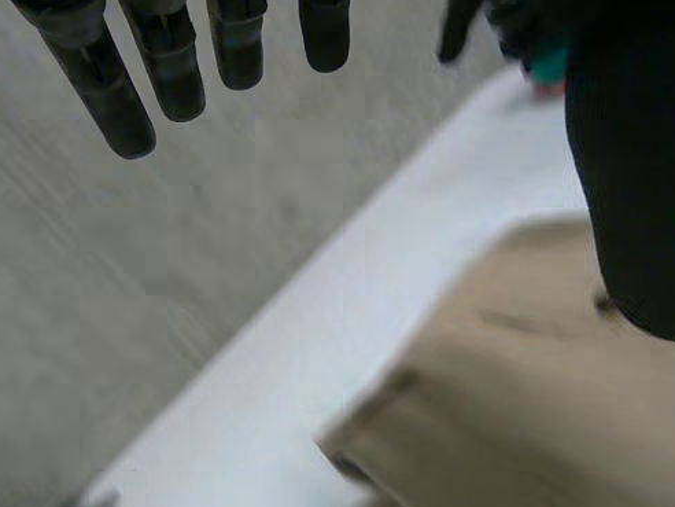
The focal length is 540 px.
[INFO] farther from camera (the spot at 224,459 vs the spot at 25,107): the spot at 25,107
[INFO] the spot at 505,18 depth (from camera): 60.2 cm
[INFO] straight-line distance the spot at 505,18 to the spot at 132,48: 41.8 cm
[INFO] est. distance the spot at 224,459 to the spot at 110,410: 22.1 cm
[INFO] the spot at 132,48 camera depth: 61.8 cm
